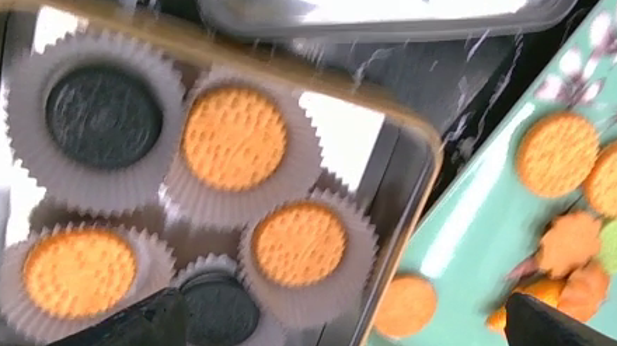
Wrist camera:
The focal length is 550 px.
[request] Is it untrue that the round black cookie located at column 104, row 114 is not right of the orange cookie located at column 558, row 149?
[reply] no
[request] In pixel coordinates, is x of the round black cookie located at column 104, row 114 minus x of the orange cookie located at column 558, row 149 negative or positive?
[reply] negative
